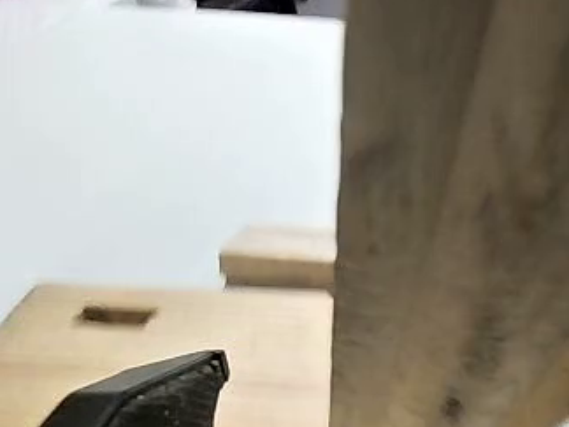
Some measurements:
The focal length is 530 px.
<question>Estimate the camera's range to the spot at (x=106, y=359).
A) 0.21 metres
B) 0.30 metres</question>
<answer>A</answer>
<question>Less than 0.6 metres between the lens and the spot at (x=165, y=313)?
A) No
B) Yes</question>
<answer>B</answer>
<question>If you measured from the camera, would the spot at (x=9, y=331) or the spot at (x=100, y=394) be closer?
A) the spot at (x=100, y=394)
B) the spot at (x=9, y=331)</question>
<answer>A</answer>
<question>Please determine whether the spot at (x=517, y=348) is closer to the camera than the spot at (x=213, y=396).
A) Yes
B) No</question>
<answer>A</answer>
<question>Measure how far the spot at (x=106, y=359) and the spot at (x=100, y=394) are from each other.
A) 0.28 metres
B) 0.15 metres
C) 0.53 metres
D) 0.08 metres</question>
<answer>B</answer>
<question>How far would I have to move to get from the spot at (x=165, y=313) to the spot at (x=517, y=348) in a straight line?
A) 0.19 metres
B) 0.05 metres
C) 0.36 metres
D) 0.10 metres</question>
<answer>A</answer>
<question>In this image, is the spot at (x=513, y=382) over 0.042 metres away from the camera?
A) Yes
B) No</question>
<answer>A</answer>
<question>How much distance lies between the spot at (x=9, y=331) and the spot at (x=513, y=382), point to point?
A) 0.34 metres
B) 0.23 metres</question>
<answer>B</answer>
